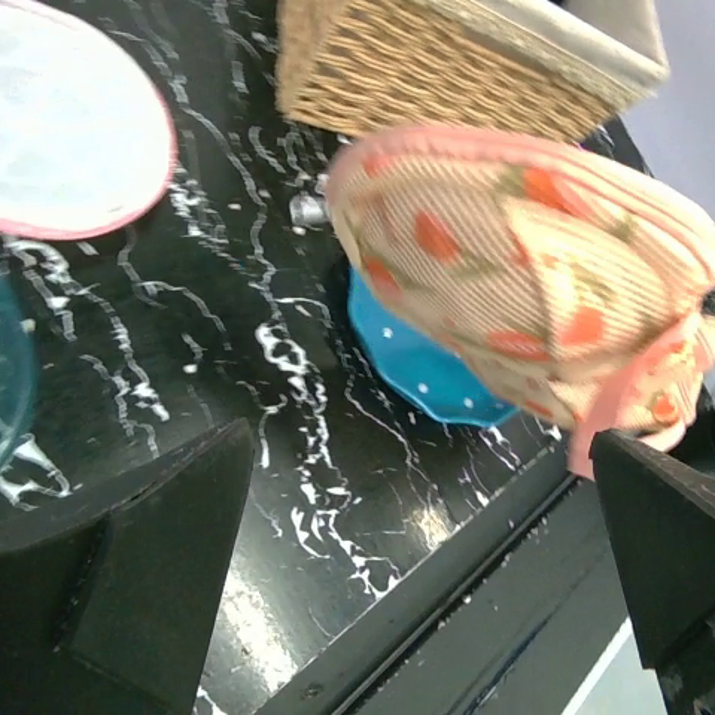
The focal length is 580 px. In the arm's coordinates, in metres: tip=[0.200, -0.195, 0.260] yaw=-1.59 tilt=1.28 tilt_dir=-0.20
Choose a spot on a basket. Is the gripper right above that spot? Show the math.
Basket: pixel (365, 66)
Spot straight below the gripper: (207, 519)
Offset right in the picture ≈ 0.046 m
Offset up in the picture ≈ 0.316 m
Picture right, in the arm's axes = (cos(yaw), sin(yaw)) = (cos(-1.59), sin(-1.59)) = (-0.019, -1.000)
Picture up, in the arm's axes = (-sin(yaw), cos(yaw)) = (1.000, -0.019)
Move = offset right × picture right + offset up × picture up = 0.046 × (-0.019, -1.000) + 0.316 × (1.000, -0.019) = (0.315, -0.052) m
Goal = tip + move = (0.200, -0.195) + (0.315, -0.052) = (0.515, -0.247) m
Length of the move = √(0.315² + (-0.052)²) = 0.319 m
Lined up (within 0.02 m)? 0.319 ≥ 0.02, so no
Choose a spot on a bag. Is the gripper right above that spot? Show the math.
Bag: pixel (538, 256)
Spot straight below the gripper: (207, 519)
Offset right in the picture ≈ 0.042 m
Offset up in the picture ≈ 0.067 m
Picture right, in the arm's axes = (cos(yaw), sin(yaw)) = (cos(-1.59), sin(-1.59)) = (-0.019, -1.000)
Picture up, in the arm's axes = (-sin(yaw), cos(yaw)) = (1.000, -0.019)
Move = offset right × picture right + offset up × picture up = 0.042 × (-0.019, -1.000) + 0.067 × (1.000, -0.019) = (0.066, -0.043) m
Goal = tip + move = (0.200, -0.195) + (0.066, -0.043) = (0.266, -0.238) m
Length of the move = √(0.066² + (-0.043)²) = 0.079 m
Lined up (within 0.02 m)? 0.079 ≥ 0.02, so no
